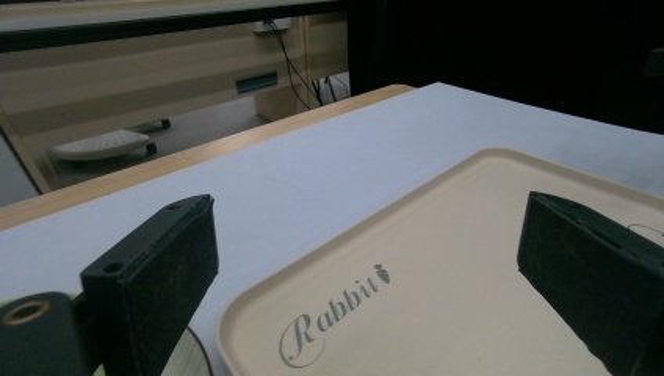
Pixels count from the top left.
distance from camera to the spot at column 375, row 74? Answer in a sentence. The range from the camera to the spot at column 375, row 74 is 1442 millimeters.
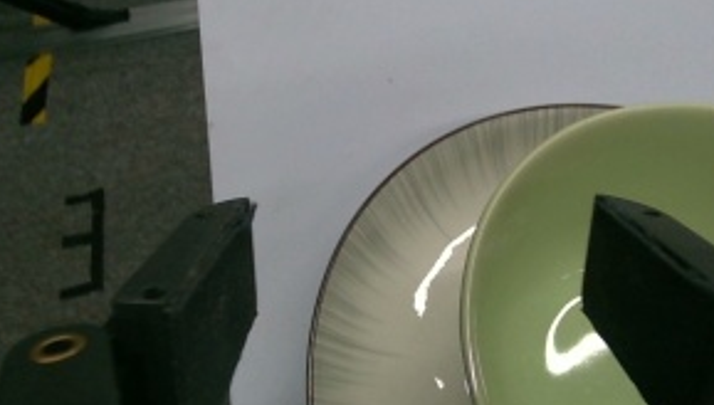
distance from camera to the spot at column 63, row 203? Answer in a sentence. The range from the camera to the spot at column 63, row 203 is 929 millimeters.
